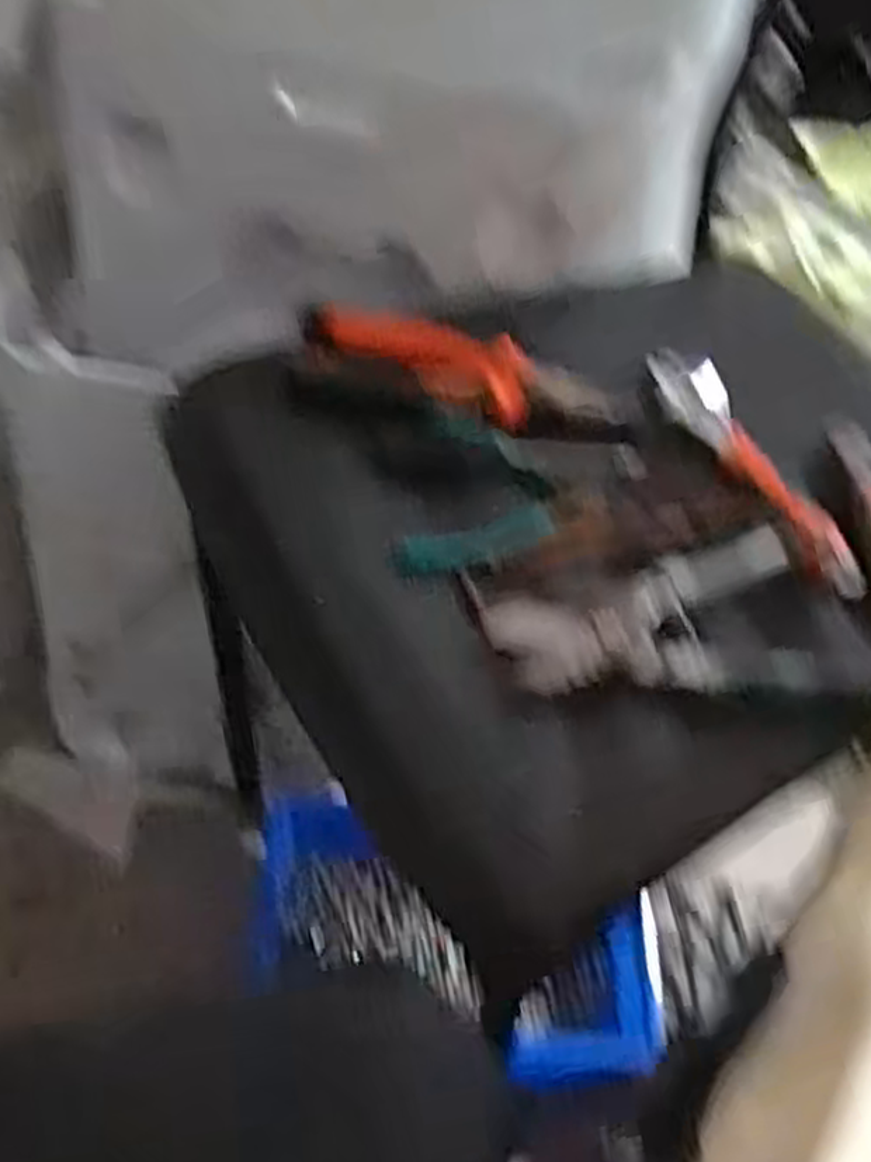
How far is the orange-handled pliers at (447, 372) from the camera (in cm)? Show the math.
Opposite edges: (317, 305), (629, 435)
Real size parallel to the image plane ≈ 19.1 cm
Apparent size = √((629 − 317)² + (435 − 305)²) = 338 px
Focal length ≈ 1070 px
Depth = focal length × real size / apparent size = 1070 × 19.1 / 338 = 60.5 cm
